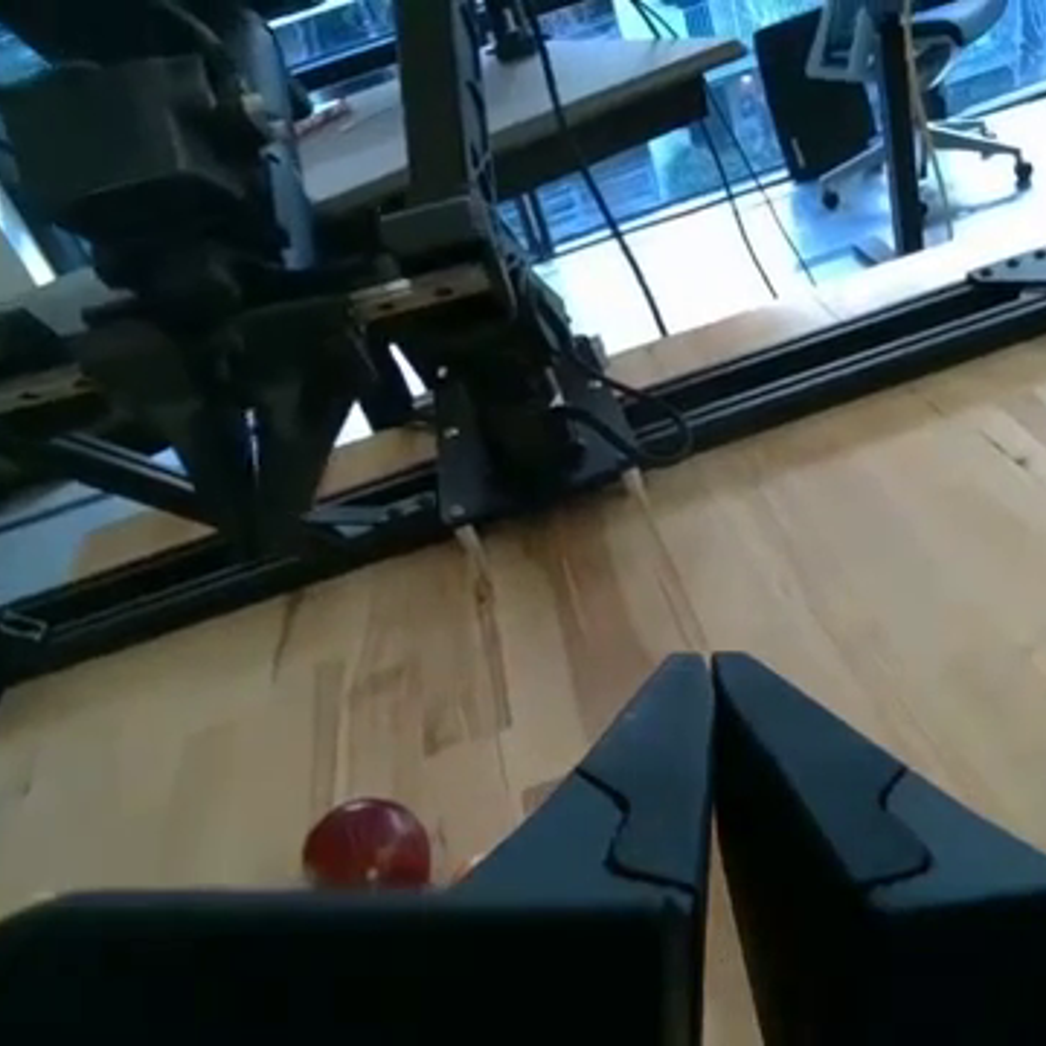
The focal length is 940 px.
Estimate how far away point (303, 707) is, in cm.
49.2
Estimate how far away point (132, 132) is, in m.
0.249
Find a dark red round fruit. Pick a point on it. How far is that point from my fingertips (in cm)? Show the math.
Where the fingertips would meet: pixel (722, 681), depth ≈ 10.9 cm
Dark red round fruit: pixel (370, 844), depth ≈ 35.4 cm
Forward = object depth - fingertip depth = 35.4 - 10.9 = 24.5 cm
Right of the fingertips ≈ -10.9 cm
Down from the fingertips ≈ 10.3 cm
Total distance = √(forward² + right² + down²) = √(24.5² + (-10.9)² + 10.3²) = 28.7 cm
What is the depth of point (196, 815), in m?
0.444
